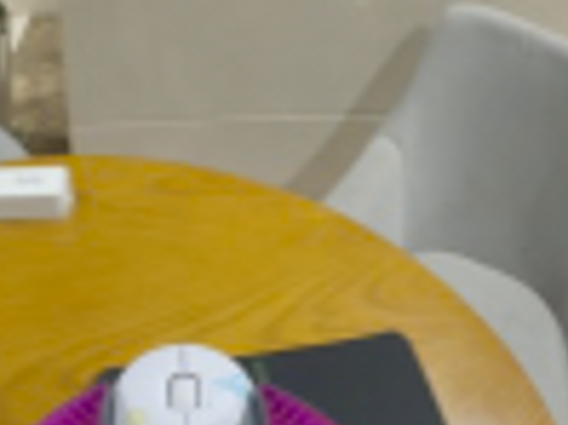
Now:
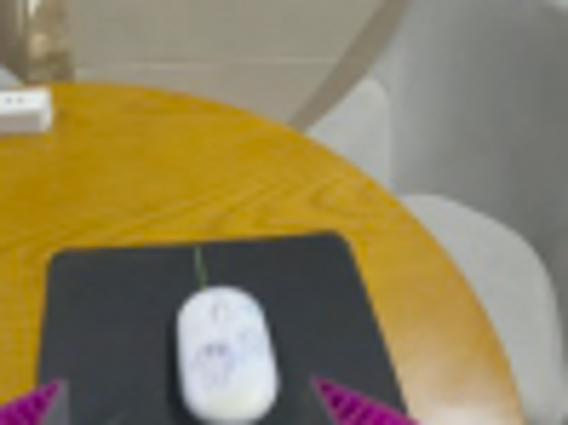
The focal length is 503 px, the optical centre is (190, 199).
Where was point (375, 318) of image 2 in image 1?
[445, 423]
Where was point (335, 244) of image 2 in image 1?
[398, 344]
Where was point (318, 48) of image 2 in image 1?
[325, 103]
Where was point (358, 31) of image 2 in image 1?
[365, 85]
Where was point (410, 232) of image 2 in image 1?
[465, 323]
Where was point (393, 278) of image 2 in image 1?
[456, 376]
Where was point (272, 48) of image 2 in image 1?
[278, 104]
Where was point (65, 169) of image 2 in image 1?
[92, 263]
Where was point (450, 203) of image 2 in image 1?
[461, 260]
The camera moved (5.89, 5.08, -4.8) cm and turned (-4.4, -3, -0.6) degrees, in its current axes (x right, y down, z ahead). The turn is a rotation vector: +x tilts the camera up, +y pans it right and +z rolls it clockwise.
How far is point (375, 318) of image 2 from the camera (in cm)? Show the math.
Match in image 1: (445, 423)
Lens distortion: too large to triangulate
Depth ≈ 35.1 cm
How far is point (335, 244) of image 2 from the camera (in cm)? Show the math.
Match in image 1: (398, 344)
Lens distortion: too large to triangulate
Depth ≈ 40.6 cm
